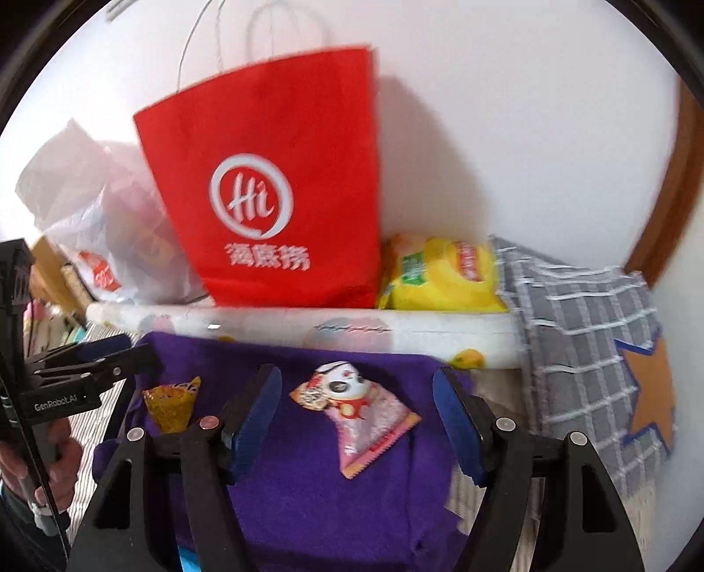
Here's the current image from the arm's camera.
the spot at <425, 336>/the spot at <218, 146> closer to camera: spot at <218, 146>
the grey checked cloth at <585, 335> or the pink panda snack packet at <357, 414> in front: pink panda snack packet
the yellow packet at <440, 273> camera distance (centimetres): 29.4
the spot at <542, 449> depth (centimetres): 5.9
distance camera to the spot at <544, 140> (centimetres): 21.9
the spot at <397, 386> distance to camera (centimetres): 23.4
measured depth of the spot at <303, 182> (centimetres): 19.5
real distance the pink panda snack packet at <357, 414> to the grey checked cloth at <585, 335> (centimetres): 26.0
